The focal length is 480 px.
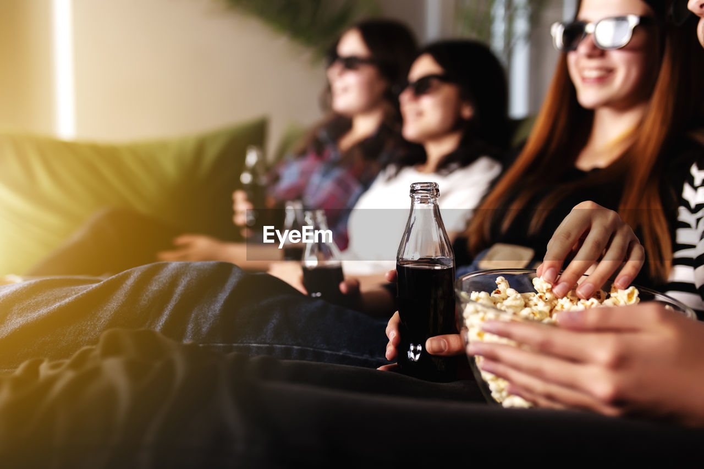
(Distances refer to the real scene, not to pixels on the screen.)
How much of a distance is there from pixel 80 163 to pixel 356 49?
36.6 inches

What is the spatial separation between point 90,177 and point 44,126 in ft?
2.14

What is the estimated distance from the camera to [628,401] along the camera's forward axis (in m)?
0.35

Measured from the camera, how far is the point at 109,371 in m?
0.40

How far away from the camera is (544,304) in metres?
0.47

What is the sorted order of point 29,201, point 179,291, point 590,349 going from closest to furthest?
1. point 590,349
2. point 179,291
3. point 29,201

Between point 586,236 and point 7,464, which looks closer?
point 7,464

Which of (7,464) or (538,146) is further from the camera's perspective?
(538,146)

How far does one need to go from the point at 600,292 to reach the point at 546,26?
237 centimetres

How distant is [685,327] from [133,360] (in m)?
0.44

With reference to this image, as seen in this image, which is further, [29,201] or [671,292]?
[29,201]

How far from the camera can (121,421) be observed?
1.16 feet

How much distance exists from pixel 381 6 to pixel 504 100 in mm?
1237

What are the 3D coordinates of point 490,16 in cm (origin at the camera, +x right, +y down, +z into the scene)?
(61, -96, 214)

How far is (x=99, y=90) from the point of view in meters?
1.99

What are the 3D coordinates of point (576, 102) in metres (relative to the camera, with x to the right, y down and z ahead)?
(0.47, -0.28, 1.02)

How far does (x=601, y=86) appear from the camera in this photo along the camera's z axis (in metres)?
0.90

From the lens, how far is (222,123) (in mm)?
2223

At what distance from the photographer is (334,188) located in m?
1.58

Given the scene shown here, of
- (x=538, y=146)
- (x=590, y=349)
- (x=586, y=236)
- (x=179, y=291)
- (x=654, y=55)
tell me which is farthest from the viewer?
(x=538, y=146)

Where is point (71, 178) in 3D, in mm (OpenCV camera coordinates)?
(-803, -161, 1391)

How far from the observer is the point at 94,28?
196cm

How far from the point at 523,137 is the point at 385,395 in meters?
1.04
